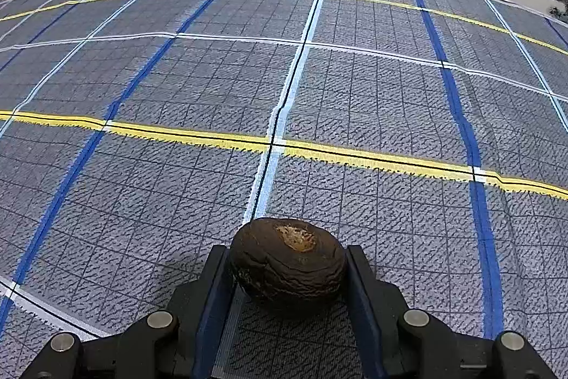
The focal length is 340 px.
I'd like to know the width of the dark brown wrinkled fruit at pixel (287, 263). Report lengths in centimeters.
4 centimetres
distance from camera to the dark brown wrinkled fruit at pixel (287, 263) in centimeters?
10 centimetres
